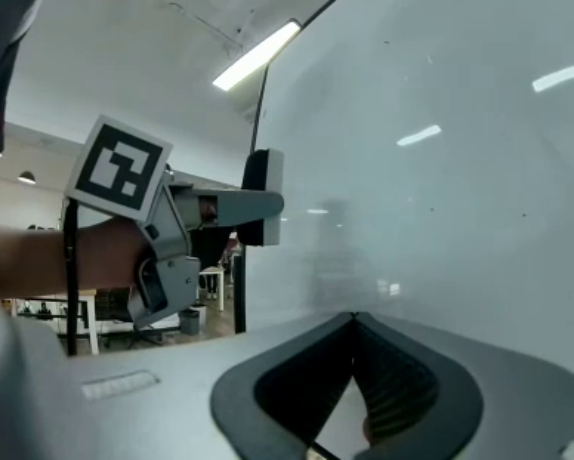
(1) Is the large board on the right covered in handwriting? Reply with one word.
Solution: No
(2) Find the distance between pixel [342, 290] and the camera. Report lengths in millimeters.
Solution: 276 mm.
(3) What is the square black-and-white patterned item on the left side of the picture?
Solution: It is a printed fiducial marker tag.
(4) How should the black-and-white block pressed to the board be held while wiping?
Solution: Firmly, with its wiping side flat
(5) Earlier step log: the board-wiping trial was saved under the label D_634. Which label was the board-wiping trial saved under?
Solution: D_634
